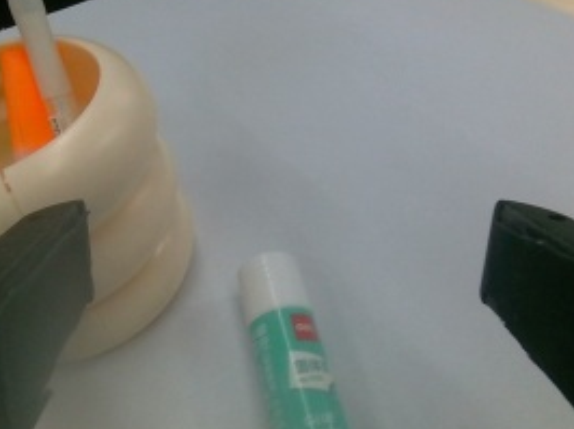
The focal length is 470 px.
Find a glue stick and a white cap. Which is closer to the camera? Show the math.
Glue stick: at (296, 378), depth ≈ 15.2 cm
White cap: at (270, 283), depth ≈ 17.7 cm
Comparison: 15.2 < 17.7
Closer to the camera: glue stick
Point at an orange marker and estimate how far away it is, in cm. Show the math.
Location: (29, 121)
Endpoints: (7, 104), (41, 98)
Apparent span = sqrt((41 - 7)^2 + (104 - 98)^2) = 35 px
True span ≈ 1.4 cm
Depth = focal length * true span / apparent span = 470 * 1.4 / 35 = 18.8 cm
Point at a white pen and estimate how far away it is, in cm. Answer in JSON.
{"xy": [26, 3], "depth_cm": 16.3}
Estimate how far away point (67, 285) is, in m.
0.084
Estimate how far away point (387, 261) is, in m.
0.204
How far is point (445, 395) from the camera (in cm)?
16.5
